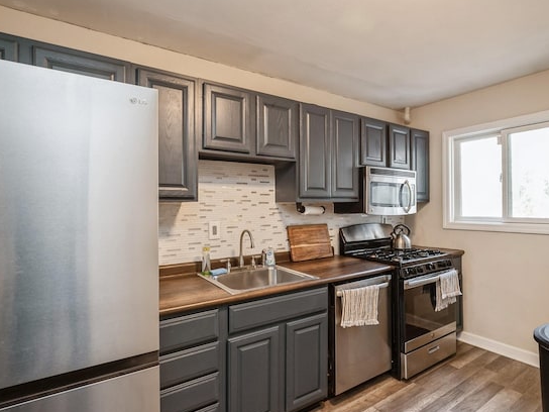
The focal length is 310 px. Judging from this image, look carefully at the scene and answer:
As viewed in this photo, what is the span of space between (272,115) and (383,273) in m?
1.44

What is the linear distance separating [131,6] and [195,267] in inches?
63.2

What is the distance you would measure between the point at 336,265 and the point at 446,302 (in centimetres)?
104

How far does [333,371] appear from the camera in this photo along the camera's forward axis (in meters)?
2.05

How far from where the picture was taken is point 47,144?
0.98m

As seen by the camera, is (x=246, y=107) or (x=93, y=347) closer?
(x=93, y=347)

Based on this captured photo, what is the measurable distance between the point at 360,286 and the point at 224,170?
1284 millimetres

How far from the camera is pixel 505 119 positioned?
108 inches

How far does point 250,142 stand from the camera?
202cm

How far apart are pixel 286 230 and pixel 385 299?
0.92m

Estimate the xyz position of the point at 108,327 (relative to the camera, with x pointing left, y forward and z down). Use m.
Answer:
(0.60, 1.08, 0.44)

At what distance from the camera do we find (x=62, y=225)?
3.30 feet

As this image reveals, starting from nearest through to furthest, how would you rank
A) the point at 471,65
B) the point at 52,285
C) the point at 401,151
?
the point at 52,285 → the point at 471,65 → the point at 401,151

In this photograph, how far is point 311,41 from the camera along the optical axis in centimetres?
199

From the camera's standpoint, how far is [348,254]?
2.89m

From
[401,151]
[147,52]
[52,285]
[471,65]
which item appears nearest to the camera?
[52,285]

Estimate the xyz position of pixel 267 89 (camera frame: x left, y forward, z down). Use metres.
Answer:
(0.06, 2.51, -0.96)

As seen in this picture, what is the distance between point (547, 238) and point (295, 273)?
2.07 meters

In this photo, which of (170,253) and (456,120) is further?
(456,120)

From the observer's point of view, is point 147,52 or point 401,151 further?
point 401,151

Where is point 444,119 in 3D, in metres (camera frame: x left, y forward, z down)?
(-1.72, 3.17, -0.88)

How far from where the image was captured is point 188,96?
1.77 meters

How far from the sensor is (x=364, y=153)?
8.80ft
